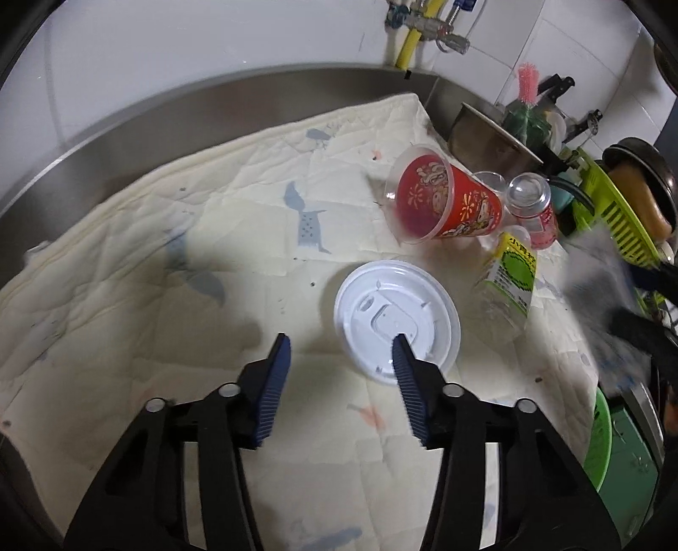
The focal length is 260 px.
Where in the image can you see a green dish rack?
(614, 211)

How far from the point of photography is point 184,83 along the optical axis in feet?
0.41

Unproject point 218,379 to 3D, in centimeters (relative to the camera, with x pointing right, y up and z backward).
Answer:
(-7.5, -6.5, -13.8)

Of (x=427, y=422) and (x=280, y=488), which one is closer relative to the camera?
(x=427, y=422)

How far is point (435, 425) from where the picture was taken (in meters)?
0.07

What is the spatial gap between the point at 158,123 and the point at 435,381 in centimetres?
20.5

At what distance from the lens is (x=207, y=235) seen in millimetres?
189

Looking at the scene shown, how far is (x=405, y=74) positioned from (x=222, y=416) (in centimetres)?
47.4

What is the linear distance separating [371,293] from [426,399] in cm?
12.9

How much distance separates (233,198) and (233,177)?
0.062 feet

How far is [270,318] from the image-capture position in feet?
0.56

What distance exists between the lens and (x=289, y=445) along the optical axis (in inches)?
5.02

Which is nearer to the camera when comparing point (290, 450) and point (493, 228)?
point (290, 450)

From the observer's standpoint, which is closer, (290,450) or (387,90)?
(290,450)

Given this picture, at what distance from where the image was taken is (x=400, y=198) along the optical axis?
10.11 inches

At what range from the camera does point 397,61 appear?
314 millimetres

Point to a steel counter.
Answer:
[126, 126]

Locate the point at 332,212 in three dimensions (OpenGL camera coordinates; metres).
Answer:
(-0.009, 0.058, -0.241)

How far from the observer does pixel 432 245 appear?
0.824 feet
